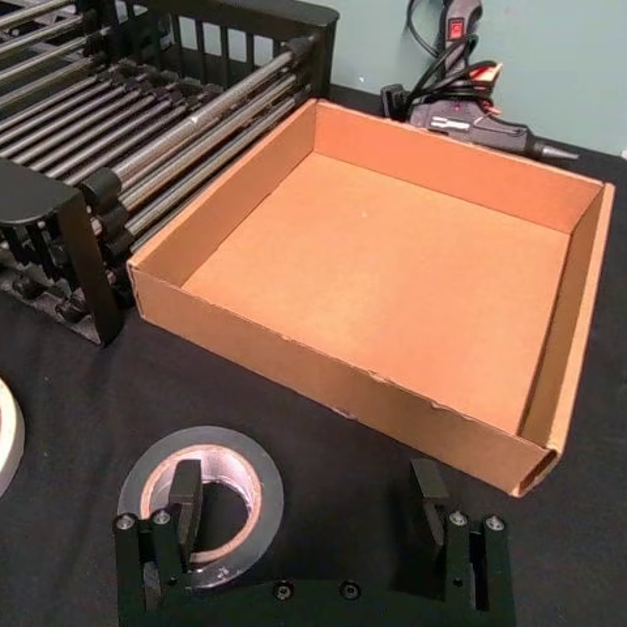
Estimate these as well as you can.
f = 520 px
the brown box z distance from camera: 30.0 centimeters
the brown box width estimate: 20.1 centimeters
